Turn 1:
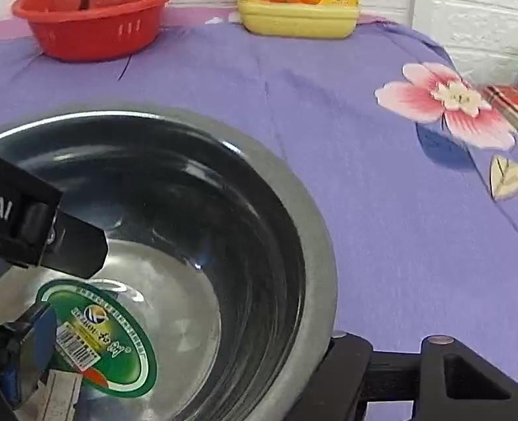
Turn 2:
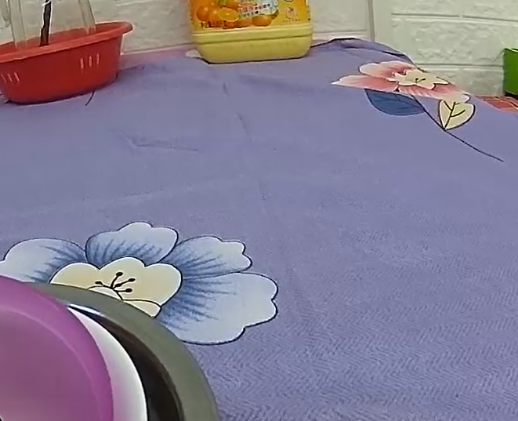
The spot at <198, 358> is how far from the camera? 20.0 cm
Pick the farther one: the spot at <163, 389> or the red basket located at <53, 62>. The red basket located at <53, 62>
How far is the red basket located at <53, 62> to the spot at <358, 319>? 46.7 cm
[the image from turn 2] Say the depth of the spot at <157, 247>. 27.6 cm
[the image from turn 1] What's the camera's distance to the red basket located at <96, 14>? 41.4 cm
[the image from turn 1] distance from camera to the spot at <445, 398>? 7.3 cm
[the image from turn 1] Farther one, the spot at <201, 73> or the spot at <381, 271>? The spot at <201, 73>
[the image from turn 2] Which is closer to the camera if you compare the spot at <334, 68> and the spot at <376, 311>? The spot at <376, 311>
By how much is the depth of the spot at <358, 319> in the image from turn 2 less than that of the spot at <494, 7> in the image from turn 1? 43.3 cm
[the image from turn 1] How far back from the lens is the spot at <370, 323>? 23.0 cm
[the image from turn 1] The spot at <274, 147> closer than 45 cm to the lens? Yes
